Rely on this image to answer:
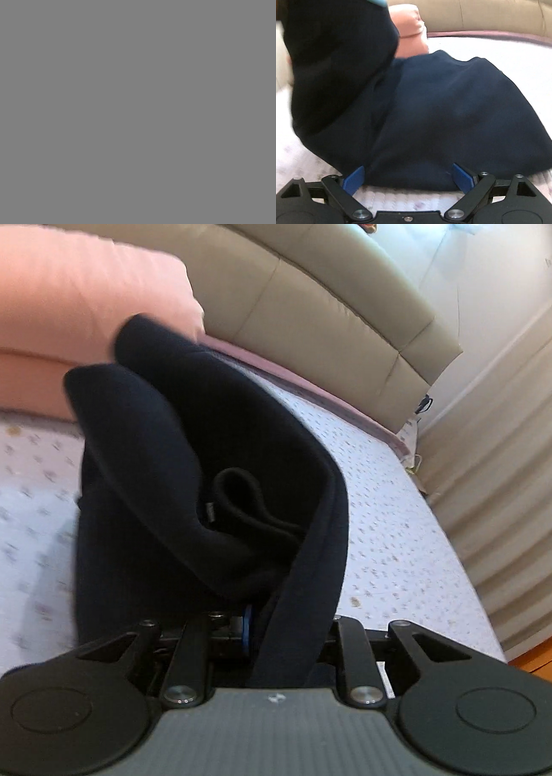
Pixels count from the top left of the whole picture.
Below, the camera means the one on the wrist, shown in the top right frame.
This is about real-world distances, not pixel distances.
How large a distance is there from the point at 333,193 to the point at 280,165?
278 mm

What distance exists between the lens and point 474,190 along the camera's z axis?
72 mm

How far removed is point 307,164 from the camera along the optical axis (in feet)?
0.735

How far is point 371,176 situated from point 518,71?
52.5 cm

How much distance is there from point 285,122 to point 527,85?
69.0cm

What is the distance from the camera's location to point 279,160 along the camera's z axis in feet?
0.780

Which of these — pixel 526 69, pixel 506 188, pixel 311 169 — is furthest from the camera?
pixel 526 69

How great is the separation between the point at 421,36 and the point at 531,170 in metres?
0.562

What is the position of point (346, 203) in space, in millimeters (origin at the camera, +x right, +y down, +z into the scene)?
(-30, 40, 58)

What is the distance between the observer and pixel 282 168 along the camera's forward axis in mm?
218

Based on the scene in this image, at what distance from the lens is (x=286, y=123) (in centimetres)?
36.2

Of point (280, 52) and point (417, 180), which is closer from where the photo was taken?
point (417, 180)

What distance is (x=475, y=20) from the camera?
2.917 feet

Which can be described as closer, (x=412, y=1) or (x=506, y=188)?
(x=506, y=188)

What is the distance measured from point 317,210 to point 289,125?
1.396 feet

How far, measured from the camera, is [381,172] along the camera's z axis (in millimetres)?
151

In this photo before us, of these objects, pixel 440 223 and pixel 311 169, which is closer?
pixel 440 223

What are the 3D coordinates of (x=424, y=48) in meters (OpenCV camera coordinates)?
(0.040, -0.240, 0.582)

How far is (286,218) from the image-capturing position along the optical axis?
38 millimetres

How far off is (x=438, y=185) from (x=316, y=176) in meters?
0.186

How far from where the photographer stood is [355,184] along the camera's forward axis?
103mm

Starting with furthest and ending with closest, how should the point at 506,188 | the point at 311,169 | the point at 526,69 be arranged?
the point at 526,69 → the point at 311,169 → the point at 506,188

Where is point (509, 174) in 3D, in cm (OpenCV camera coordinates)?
(9.2, 5.6, 12.7)
